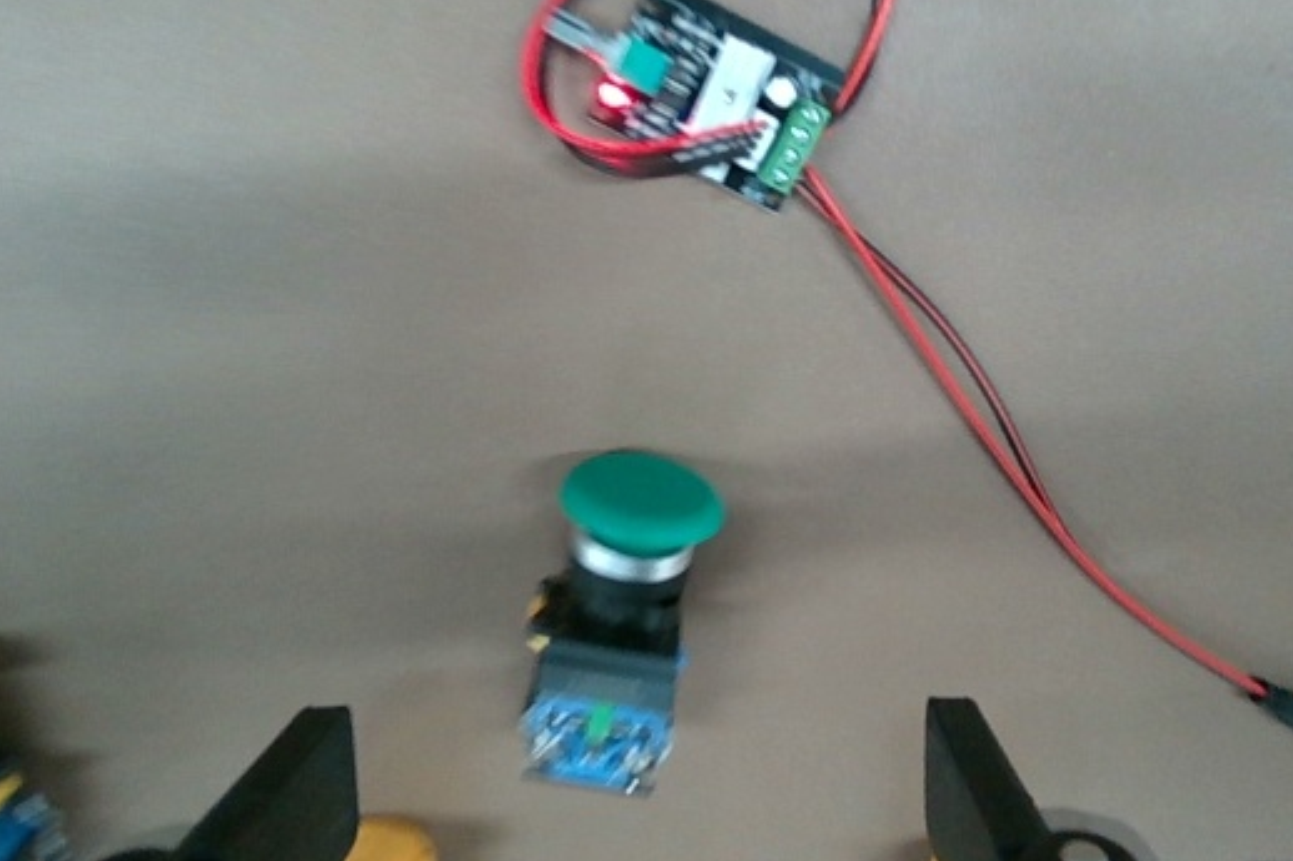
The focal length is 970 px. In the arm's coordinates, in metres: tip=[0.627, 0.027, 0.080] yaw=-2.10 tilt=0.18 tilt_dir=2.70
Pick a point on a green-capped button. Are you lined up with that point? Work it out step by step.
Green-capped button: pixel (635, 502)
Spot straight below the gripper: (657, 560)
Error right in the picture ≈ -0.004 m
Error up in the picture ≈ 0.011 m
Picture right, in the arm's axes = (cos(yaw), sin(yaw)) = (cos(-2.10), sin(-2.10)) = (-0.505, -0.863)
Picture up, in the arm's axes = (-sin(yaw), cos(yaw)) = (0.863, -0.505)
Move = error right × picture right + error up × picture up = -0.004 × (-0.505, -0.863) + 0.011 × (0.863, -0.505) = (0.012, -0.002) m
New position = tip + move = (0.627, 0.027) + (0.012, -0.002) = (0.639, 0.025) m
Length of the move = √(0.012² + (-0.002)²) = 0.012 m
Lined up (within 0.02 m)? 0.012 < 0.02, so yes
